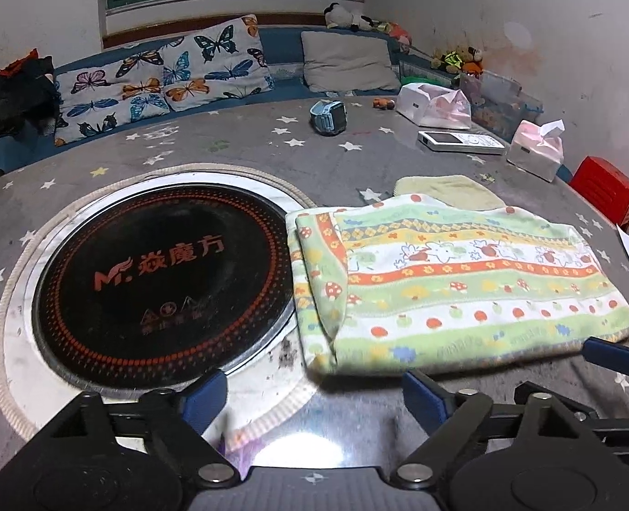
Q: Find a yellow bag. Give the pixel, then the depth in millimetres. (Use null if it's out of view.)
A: null
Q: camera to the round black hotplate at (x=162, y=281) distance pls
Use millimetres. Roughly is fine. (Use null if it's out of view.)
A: Approximately 238 mm.
